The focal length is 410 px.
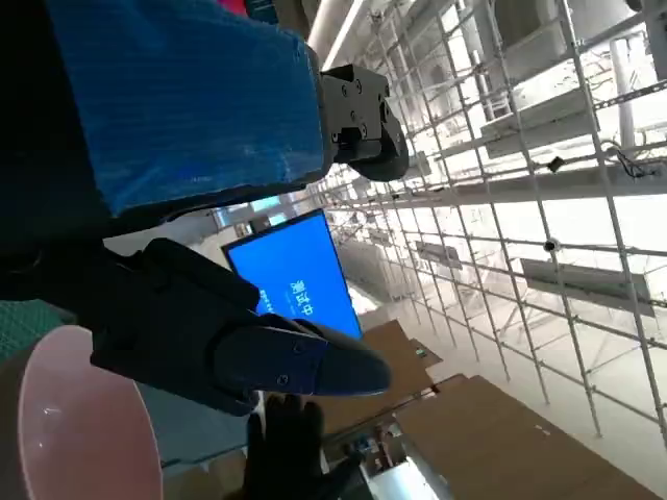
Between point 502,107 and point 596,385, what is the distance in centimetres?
221.8

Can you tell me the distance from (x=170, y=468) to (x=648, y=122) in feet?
8.973

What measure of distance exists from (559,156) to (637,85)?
1.905ft

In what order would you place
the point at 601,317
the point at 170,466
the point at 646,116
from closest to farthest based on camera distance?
the point at 170,466
the point at 646,116
the point at 601,317

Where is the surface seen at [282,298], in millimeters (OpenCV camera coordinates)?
(-148, 137, 1231)

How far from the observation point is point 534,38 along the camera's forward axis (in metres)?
2.639

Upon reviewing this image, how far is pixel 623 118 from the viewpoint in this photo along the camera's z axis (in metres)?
2.281

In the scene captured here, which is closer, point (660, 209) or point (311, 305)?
point (311, 305)

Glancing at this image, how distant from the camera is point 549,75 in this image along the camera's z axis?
263.7 centimetres

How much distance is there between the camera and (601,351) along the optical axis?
117.06 inches

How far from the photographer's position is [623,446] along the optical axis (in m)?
2.712

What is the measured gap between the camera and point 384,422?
363.6 centimetres

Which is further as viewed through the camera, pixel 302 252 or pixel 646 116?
pixel 646 116

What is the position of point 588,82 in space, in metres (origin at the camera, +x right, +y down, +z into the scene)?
(1.526, -1.013, 2.411)

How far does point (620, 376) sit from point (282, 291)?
9.213ft

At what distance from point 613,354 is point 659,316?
56.9cm

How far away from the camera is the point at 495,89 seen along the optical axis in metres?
3.114

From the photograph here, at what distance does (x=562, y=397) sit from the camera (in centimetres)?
330.9

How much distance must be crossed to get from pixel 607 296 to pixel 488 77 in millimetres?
1830

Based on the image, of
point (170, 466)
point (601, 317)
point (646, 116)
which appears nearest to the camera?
point (170, 466)

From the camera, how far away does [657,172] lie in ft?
6.770

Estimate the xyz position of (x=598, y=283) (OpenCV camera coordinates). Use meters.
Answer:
(1.851, 0.217, 2.813)

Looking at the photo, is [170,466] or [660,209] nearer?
[170,466]
